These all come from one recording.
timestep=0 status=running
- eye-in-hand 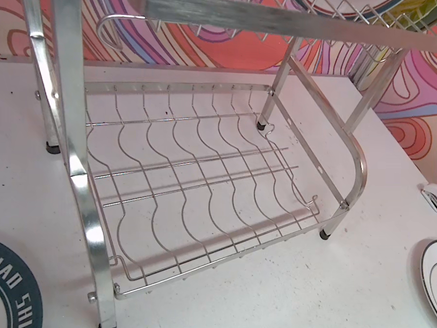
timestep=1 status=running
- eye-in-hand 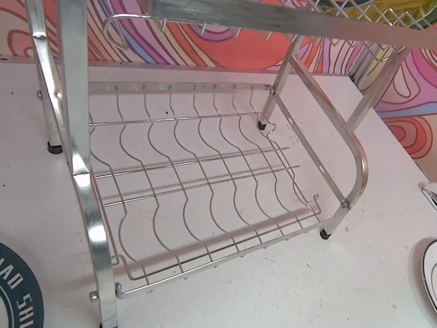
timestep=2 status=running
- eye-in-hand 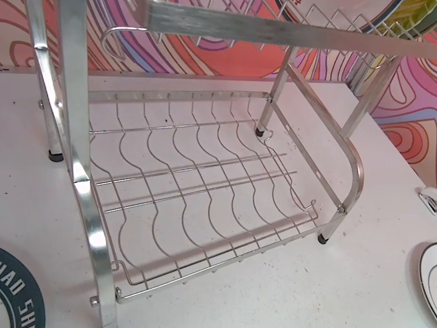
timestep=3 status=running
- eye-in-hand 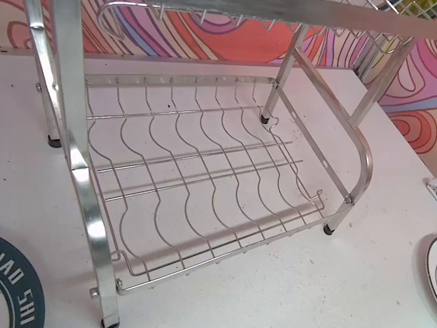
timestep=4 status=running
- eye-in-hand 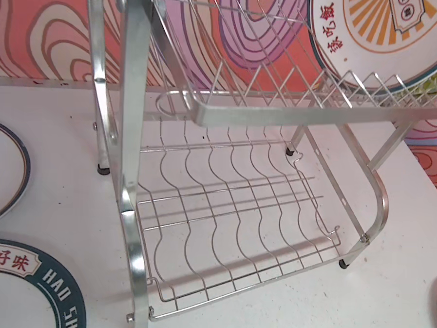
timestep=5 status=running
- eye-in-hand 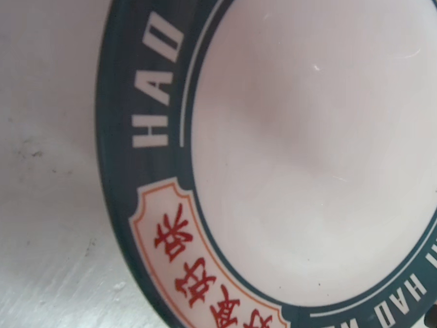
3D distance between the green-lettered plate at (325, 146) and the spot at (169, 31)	7.4 cm
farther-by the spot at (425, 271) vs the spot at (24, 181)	4.3 cm
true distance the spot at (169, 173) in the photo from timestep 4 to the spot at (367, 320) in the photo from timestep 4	37.0 cm
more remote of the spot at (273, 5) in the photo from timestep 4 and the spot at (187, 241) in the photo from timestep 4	the spot at (273, 5) in the photo from timestep 4
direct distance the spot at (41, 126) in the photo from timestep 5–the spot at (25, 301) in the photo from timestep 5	5.1 cm
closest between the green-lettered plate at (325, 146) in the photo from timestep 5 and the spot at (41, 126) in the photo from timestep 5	the spot at (41, 126) in the photo from timestep 5
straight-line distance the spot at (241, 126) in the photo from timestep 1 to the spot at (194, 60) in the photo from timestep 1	18.3 cm
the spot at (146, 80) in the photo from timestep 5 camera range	10.2 cm
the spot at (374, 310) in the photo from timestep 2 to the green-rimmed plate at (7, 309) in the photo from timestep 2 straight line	43.1 cm
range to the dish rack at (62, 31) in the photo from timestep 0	20.4 cm
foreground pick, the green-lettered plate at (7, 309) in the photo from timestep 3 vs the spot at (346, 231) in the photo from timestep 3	the green-lettered plate at (7, 309) in the photo from timestep 3
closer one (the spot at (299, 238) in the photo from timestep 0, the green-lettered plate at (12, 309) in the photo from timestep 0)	the green-lettered plate at (12, 309) in the photo from timestep 0
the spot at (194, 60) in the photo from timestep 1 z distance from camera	70.7 cm
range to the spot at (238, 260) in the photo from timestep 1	43.8 cm
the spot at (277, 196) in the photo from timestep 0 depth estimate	52.3 cm
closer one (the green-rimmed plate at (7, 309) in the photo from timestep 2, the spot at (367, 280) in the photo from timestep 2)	the green-rimmed plate at (7, 309) in the photo from timestep 2
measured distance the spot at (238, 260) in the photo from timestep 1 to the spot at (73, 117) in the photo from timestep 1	26.8 cm
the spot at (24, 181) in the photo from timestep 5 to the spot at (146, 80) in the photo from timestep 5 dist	4.7 cm
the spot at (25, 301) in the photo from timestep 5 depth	12.0 cm
